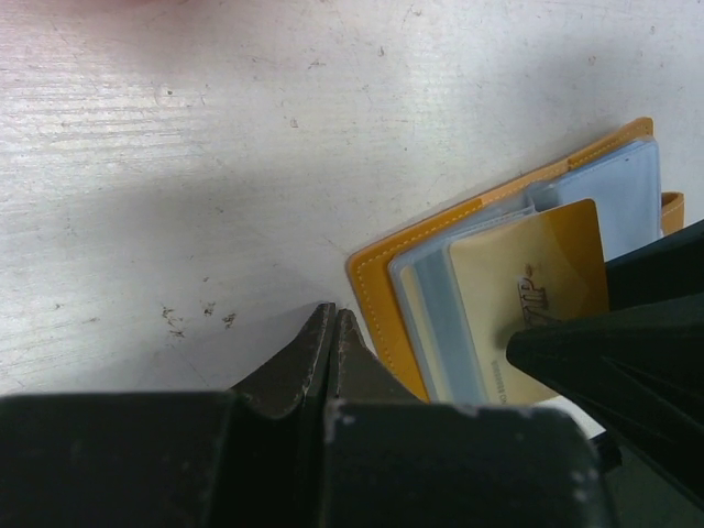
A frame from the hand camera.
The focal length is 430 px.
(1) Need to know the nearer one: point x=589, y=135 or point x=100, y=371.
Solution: Point x=100, y=371
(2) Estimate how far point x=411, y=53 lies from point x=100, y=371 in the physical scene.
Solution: 14.3cm
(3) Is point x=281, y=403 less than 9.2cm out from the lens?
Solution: Yes
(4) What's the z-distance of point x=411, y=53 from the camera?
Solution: 14.9cm
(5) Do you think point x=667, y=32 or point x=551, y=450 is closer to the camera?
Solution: Point x=551, y=450
